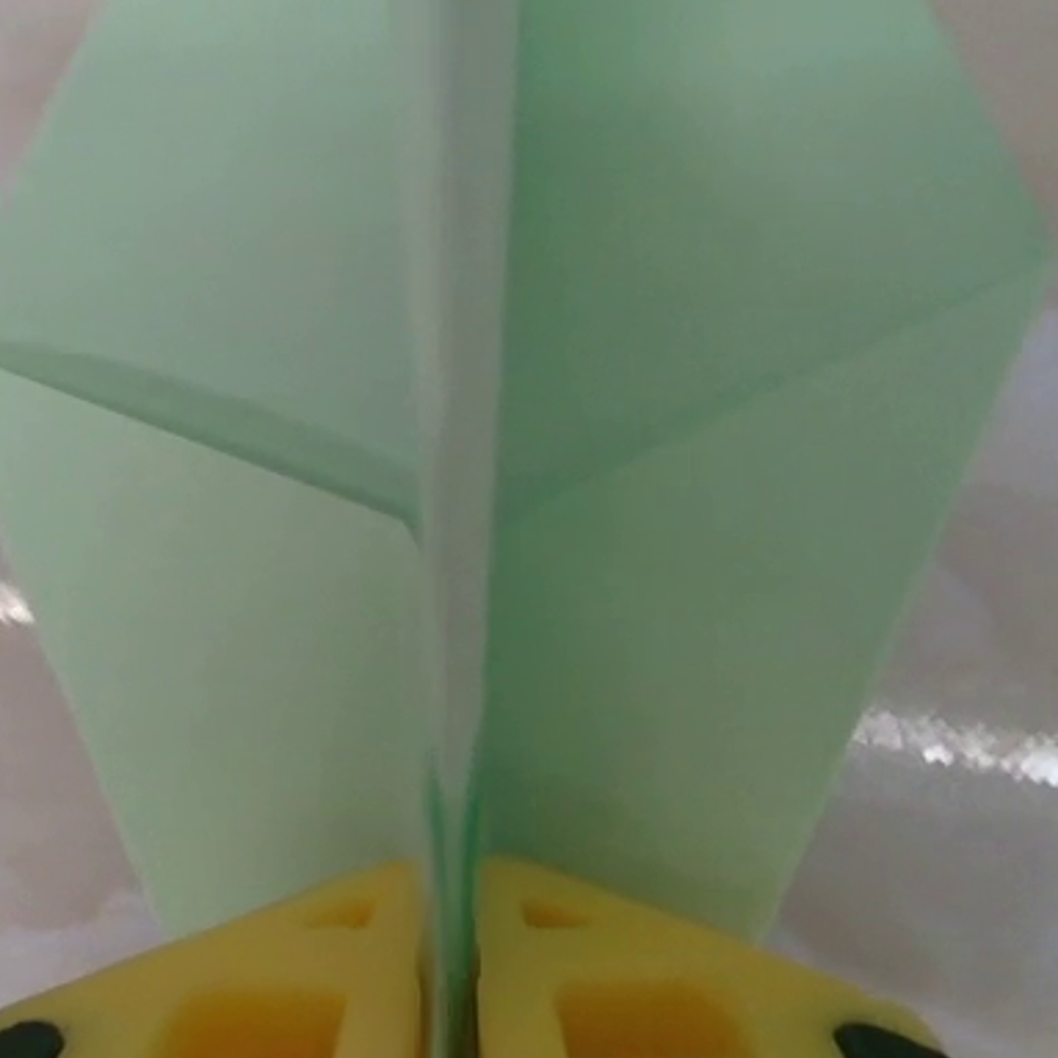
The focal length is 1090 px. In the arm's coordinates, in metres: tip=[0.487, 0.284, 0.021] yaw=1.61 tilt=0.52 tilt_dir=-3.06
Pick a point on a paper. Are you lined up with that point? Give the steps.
Paper: pixel (476, 341)
Spot straight below the gripper: (457, 880)
Error right in the picture ~ 0.002 m
Error up in the picture ~ 0.050 m
Picture right, in the arm's axes = (cos(yaw), sin(yaw)) = (cos(1.61), sin(1.61)) = (-0.039, 0.999)
Picture up, in the arm's axes = (-sin(yaw), cos(yaw)) = (-0.999, -0.039)
Move = error right * picture right + error up * picture up = 0.002 * (-0.039, 0.999) + 0.050 * (-0.999, -0.039) = (-0.050, 0.000) m
New position = tip + move = (0.487, 0.284) + (-0.050, 0.000) = (0.437, 0.284) m
Length of the move = sqrt((-0.050)**2 + 0.000**2) = 0.050 m
Lined up (within 0.02 m)? 0.050 >= 0.02, so no
